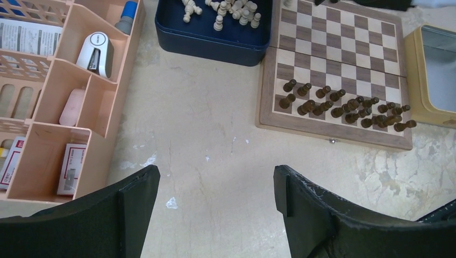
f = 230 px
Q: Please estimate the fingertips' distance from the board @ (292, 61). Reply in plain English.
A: Around 12.6 inches to the board @ (292, 61).
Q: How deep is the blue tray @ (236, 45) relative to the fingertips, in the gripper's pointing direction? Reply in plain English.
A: Roughly 10.3 inches ahead of the tips.
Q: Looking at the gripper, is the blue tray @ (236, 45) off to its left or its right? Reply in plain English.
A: Right, as far as I can tell.
